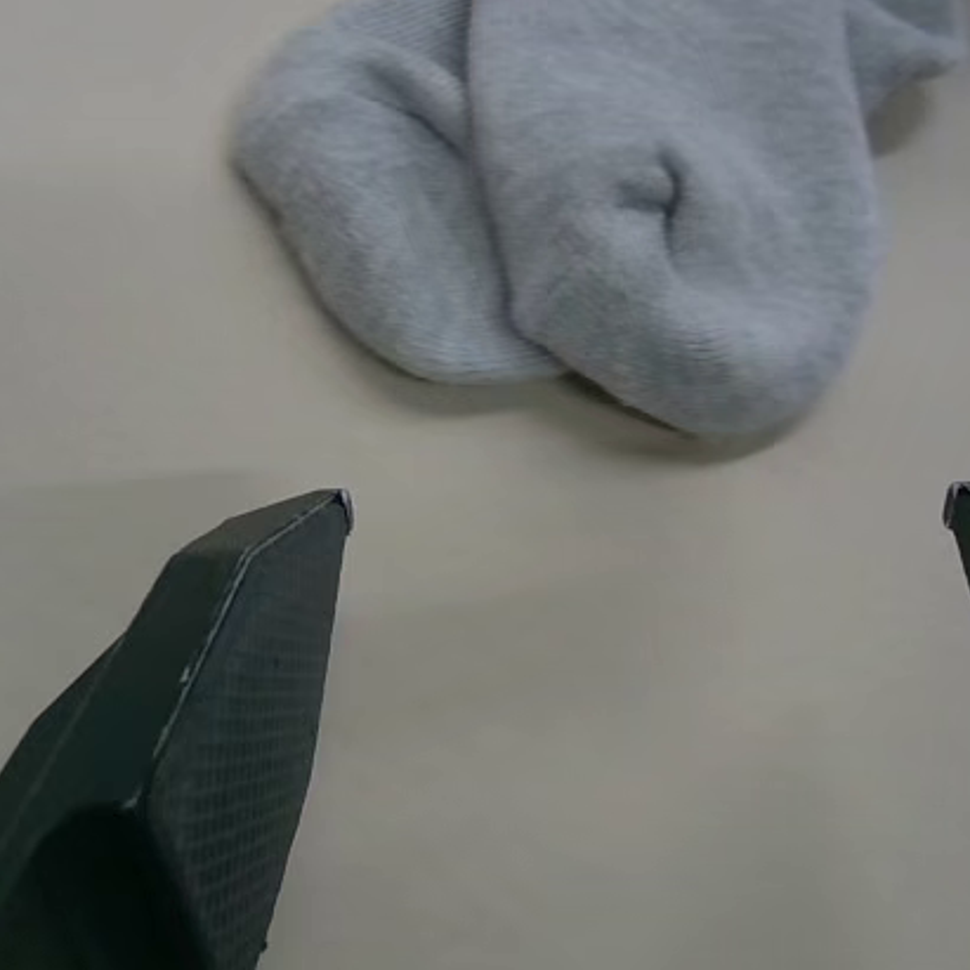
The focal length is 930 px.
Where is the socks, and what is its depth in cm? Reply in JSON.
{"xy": [619, 159], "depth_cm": 15.0}
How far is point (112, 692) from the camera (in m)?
0.06
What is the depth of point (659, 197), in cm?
15.0
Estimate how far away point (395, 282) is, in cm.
13.2
